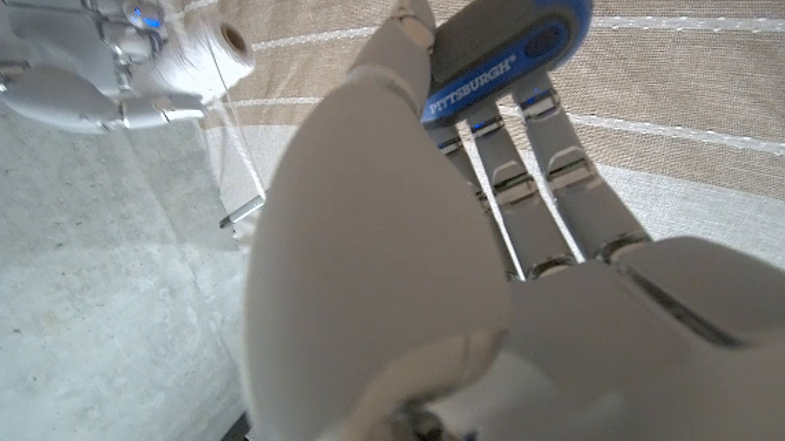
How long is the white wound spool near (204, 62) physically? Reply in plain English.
Measured end to end, the white wound spool near (204, 62) is approximately 0.080 m.
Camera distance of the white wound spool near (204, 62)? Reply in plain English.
The white wound spool near (204, 62) lies at roughly 0.260 m from the camera.
